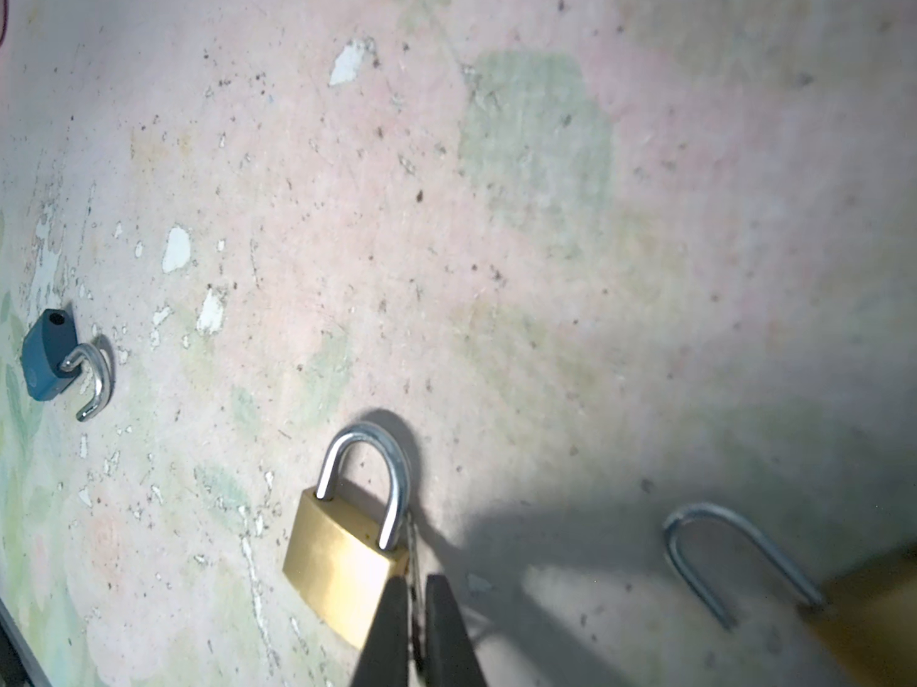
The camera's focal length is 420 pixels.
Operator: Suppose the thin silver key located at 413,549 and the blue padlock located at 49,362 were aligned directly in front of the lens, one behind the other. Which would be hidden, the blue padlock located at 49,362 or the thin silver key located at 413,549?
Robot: the blue padlock
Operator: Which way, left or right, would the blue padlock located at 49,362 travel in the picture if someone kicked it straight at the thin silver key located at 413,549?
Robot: right
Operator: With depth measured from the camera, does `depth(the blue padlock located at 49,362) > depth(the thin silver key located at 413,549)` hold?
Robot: yes
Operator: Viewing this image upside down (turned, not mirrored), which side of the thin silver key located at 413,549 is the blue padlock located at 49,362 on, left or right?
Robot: right
